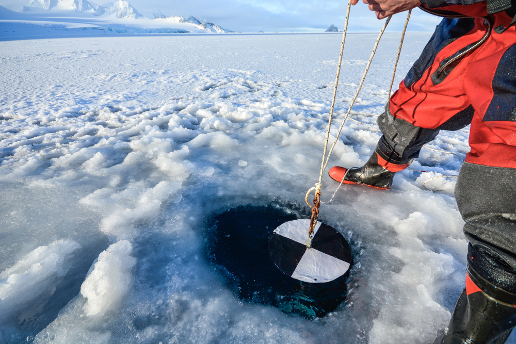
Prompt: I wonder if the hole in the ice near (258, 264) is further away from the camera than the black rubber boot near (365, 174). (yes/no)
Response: no

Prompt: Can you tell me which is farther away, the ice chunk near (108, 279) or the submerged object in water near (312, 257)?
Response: the submerged object in water

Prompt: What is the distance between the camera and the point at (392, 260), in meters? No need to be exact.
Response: 1.03 m

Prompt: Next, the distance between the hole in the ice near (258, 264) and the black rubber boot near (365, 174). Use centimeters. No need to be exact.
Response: 70 cm

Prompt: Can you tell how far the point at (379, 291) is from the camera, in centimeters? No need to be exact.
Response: 94 cm

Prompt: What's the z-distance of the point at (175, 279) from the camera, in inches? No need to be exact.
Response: 38 in

